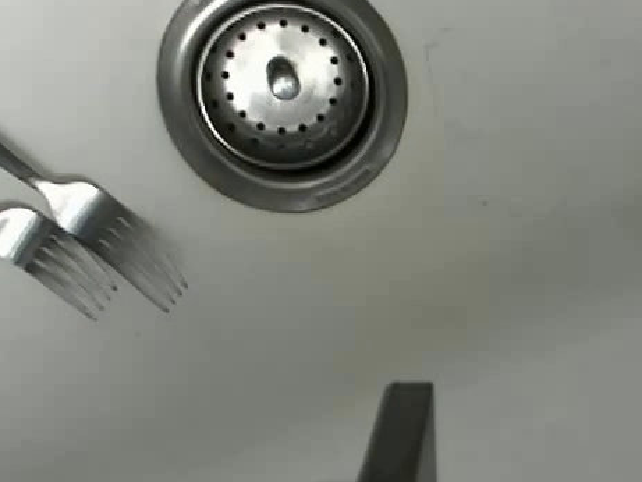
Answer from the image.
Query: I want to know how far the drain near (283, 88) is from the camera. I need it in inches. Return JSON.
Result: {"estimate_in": 19.4}
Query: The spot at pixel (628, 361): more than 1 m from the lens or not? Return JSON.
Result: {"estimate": false}
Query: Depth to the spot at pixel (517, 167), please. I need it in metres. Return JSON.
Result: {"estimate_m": 0.480}
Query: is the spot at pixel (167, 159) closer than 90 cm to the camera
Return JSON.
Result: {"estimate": true}
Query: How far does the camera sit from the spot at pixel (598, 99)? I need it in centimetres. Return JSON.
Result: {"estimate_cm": 46.7}
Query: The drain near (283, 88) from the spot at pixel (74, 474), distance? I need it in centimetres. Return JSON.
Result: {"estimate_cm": 21.6}
